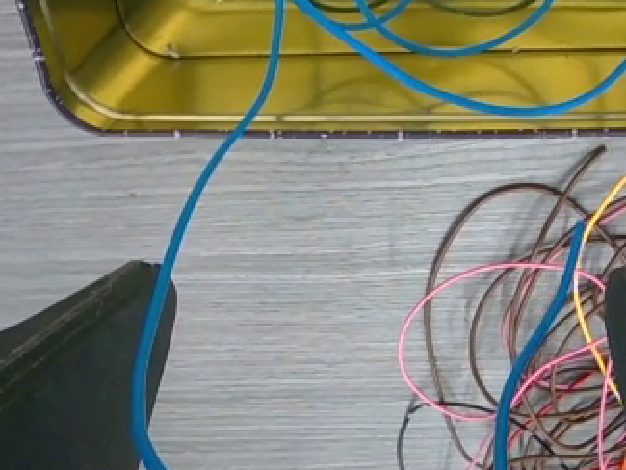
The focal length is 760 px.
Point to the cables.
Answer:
(557, 299)

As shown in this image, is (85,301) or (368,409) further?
(368,409)

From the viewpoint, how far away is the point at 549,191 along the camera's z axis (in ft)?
0.772

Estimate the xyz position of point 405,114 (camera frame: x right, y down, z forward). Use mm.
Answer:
(22, -28, 175)

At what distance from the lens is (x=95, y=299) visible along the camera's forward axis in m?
0.120

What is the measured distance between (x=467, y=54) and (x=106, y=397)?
132mm

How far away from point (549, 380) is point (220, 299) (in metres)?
0.124

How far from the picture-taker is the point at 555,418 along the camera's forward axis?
11.62 inches

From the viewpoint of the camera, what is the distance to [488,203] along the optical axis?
0.795 feet

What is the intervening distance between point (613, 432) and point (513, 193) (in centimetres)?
11.8

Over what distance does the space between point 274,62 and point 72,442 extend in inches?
4.87

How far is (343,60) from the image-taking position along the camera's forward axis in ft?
0.674

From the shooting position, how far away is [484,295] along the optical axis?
10.18 inches

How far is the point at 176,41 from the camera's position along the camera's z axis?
217 mm

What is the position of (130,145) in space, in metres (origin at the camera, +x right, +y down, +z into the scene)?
(-0.057, -0.029, 0.247)

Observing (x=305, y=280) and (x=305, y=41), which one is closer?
(x=305, y=41)

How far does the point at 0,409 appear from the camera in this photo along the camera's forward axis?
91 mm

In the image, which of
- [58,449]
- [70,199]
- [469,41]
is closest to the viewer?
[58,449]
